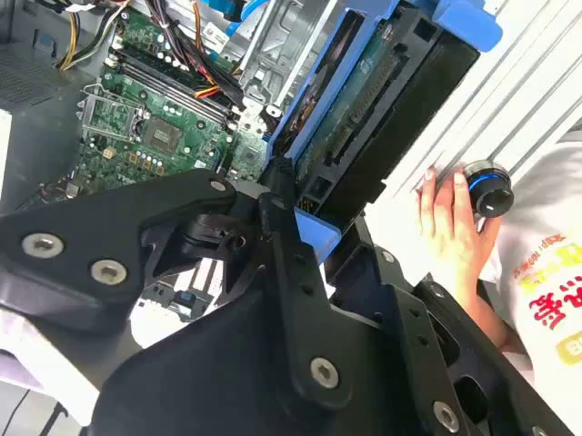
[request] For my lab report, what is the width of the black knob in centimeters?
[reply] Approximately 5.0 centimeters
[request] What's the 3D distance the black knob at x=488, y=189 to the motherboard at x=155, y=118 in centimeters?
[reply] Approximately 42.5 centimeters
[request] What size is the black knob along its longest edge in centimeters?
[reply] Approximately 7.8 centimeters
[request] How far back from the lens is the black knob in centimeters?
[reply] Approximately 45.1 centimeters
